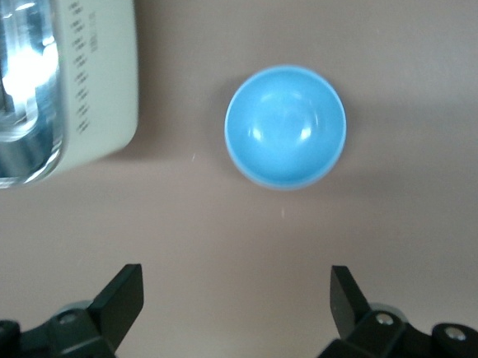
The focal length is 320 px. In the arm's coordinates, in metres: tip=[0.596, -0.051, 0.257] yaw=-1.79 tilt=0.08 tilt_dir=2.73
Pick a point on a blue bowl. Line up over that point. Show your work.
Blue bowl: pixel (285, 115)
Spot straight below the gripper: (251, 177)
Offset right in the image ≈ 0.044 m
Offset up in the image ≈ 0.082 m
Image right, in the arm's axes = (cos(yaw), sin(yaw)) = (cos(-1.79), sin(-1.79)) = (-0.217, -0.976)
Image up, in the arm's axes = (-sin(yaw), cos(yaw)) = (0.976, -0.217)
Move = offset right × image right + offset up × image up = 0.044 × (-0.217, -0.976) + 0.082 × (0.976, -0.217) = (0.070, -0.061) m
Goal = tip + move = (0.596, -0.051) + (0.070, -0.061) = (0.666, -0.112) m
Length of the move = √(0.070² + (-0.061)²) = 0.093 m
Lined up already (within 0.02 m)? 0.093 ≥ 0.02, so no
